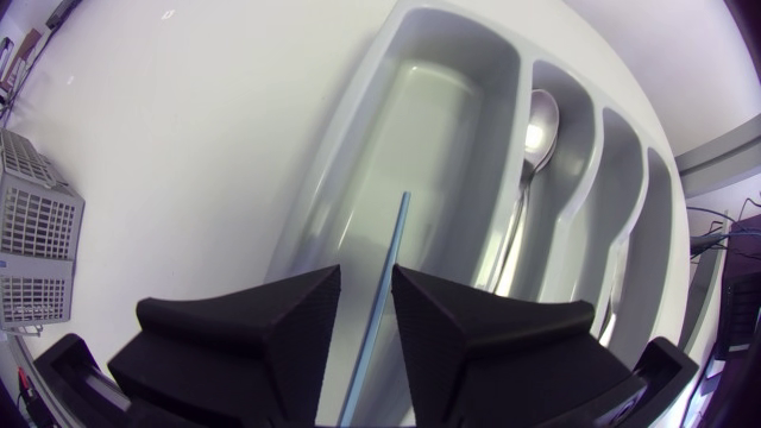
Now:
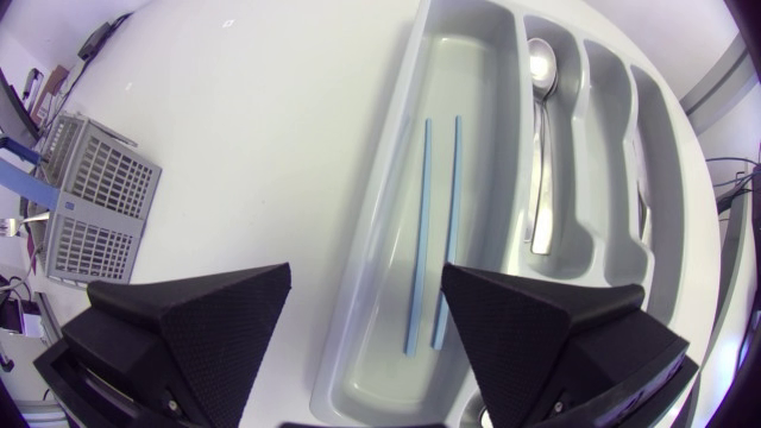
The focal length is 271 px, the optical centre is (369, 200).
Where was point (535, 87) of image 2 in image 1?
[525, 159]
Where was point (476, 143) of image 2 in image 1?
[427, 235]
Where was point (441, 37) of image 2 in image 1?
[412, 64]
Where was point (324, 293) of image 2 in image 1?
hidden
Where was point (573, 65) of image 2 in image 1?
[580, 135]
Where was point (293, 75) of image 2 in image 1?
[214, 101]
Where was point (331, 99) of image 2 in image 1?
[251, 146]
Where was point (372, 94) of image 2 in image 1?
[303, 146]
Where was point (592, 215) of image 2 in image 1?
hidden
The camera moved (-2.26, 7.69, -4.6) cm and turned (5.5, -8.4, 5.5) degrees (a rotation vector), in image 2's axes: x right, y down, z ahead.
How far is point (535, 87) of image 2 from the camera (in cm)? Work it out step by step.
Same point in image 1: (525, 159)
Lens distortion: too large to triangulate
Estimated depth ≈ 19.6 cm
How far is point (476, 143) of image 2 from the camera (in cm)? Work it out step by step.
Same point in image 1: (427, 235)
Lens distortion: small
With the camera's turn undone = (427, 235) rotated by (-5.5, 8.4, -5.5) degrees = (476, 256)
Disparity in y = 256 - 143 = 113 px
Pixels from centre = 256 - 200 = 56 px
Depth = (focal length × move down - pixels from centre × move ahead) / disparity = (271 × 7.69 - 56 × (-4.6)) / 113 = (2083.99 - (-257.6)) / 113 = 2341.59 / 113 = 20.7 cm
